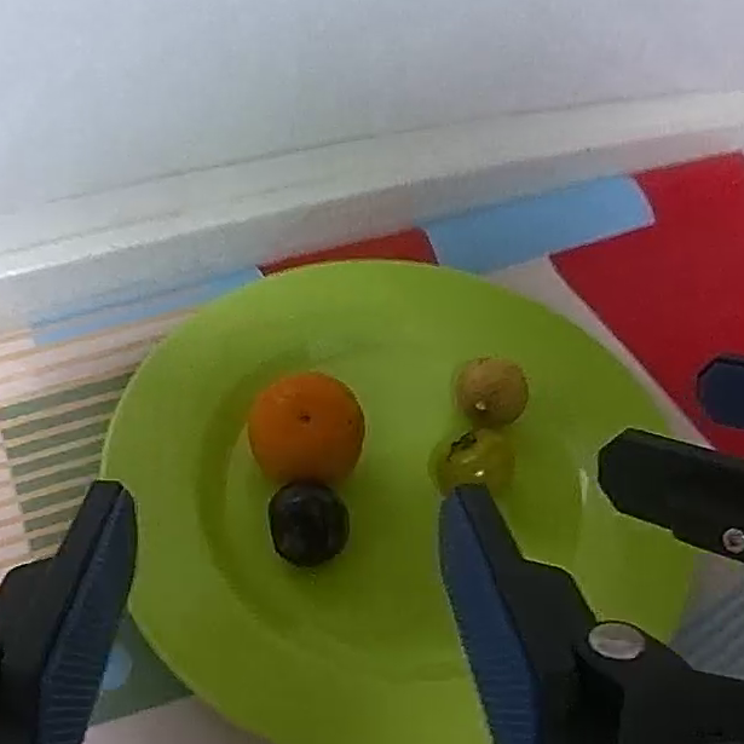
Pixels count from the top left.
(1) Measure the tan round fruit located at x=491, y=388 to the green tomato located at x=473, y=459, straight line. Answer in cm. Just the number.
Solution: 3.6
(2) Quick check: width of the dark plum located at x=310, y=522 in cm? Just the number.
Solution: 2.7
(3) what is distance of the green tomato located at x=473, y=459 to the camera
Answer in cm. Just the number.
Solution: 25.1
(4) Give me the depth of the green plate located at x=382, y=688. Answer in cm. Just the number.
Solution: 20.7
